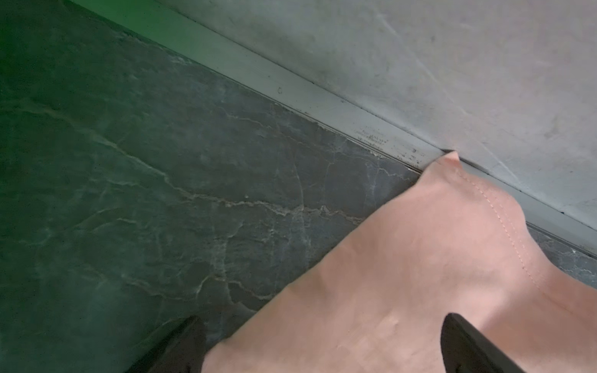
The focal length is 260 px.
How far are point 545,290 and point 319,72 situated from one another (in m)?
0.184

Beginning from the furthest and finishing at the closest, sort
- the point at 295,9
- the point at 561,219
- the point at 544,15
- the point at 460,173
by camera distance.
1. the point at 561,219
2. the point at 460,173
3. the point at 295,9
4. the point at 544,15

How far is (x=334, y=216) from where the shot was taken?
12.1 cm

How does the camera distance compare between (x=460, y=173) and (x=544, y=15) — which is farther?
(x=460, y=173)

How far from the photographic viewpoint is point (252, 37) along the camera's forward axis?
0.130 m

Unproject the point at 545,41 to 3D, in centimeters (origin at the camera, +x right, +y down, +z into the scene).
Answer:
(8.9, -4.8, 8.3)

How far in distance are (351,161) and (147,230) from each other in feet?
0.299

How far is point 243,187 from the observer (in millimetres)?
113

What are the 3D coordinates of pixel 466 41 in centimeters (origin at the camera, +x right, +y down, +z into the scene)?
(6.6, -5.3, 9.4)

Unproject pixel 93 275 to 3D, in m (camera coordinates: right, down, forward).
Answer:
(-0.070, 0.029, 0.097)

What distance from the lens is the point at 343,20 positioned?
105mm

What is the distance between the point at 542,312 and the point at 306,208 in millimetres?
156

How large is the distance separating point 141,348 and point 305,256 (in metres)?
0.065

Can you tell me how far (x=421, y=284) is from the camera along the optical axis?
0.411 feet

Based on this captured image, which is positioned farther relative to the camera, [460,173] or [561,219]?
[561,219]

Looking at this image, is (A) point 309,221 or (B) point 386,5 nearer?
(B) point 386,5

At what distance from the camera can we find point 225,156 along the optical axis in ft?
0.373

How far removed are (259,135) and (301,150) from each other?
0.067ft

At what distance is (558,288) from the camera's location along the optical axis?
144 millimetres

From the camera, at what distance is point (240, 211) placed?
111 millimetres

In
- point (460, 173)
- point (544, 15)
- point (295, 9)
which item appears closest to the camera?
point (544, 15)

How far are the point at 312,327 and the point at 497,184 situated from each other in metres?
0.158

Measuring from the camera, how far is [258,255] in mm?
110
